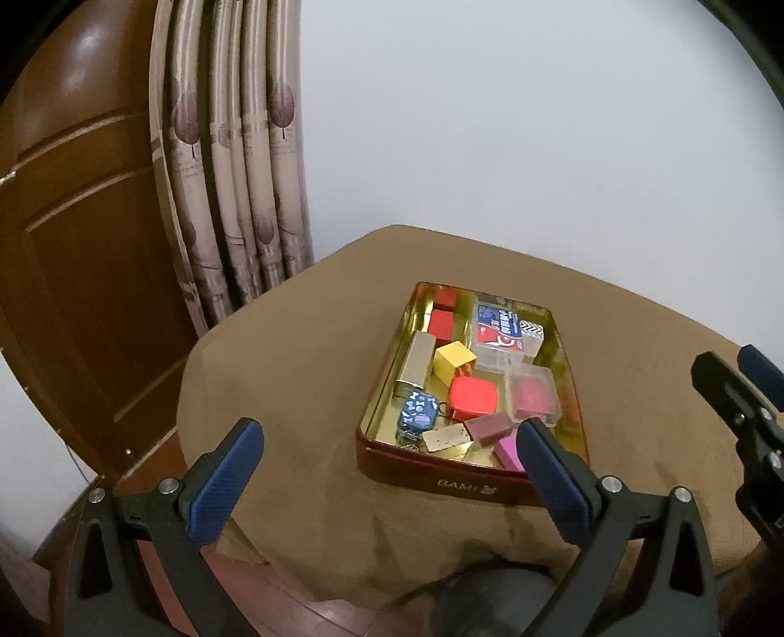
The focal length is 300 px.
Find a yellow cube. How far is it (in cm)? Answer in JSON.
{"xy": [453, 360], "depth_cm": 25.8}
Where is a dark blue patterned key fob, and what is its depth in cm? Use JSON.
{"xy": [417, 414], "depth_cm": 21.7}
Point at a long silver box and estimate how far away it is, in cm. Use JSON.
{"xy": [419, 360], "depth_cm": 27.1}
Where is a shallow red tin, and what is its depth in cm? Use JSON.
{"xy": [431, 478], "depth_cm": 17.6}
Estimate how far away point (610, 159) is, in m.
0.388
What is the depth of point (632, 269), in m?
0.479
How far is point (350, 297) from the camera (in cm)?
40.1
